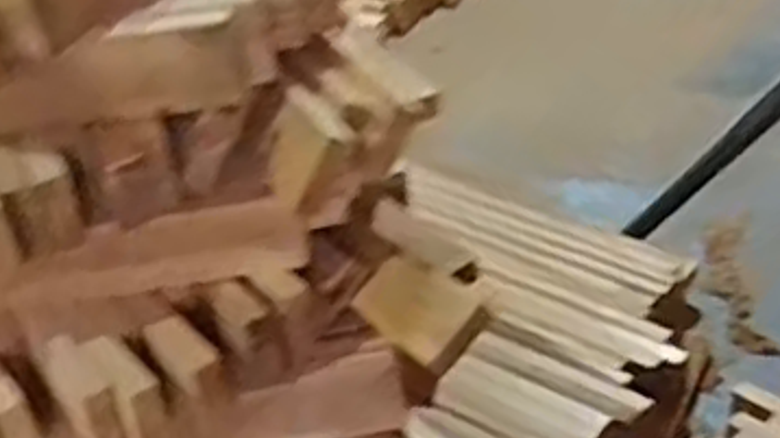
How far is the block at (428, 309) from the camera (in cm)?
72.6
